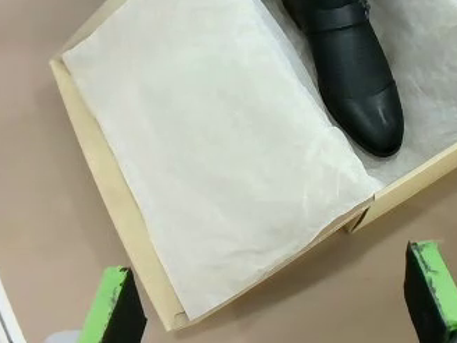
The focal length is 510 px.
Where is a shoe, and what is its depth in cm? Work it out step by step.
Location: (325, 3)
Edge pixels: (313, 58), (374, 33)
Size in pixels = √((374 − 313)² + (58 − 33)²) = 66 px
Physical size ≈ 6.8 cm
Distance from the camera = focal length × physical size / size in pixels = 510 × 6.8 / 66 = 52.5 cm
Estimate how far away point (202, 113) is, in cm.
47.5
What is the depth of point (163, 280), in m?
0.48
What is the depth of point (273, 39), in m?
0.45
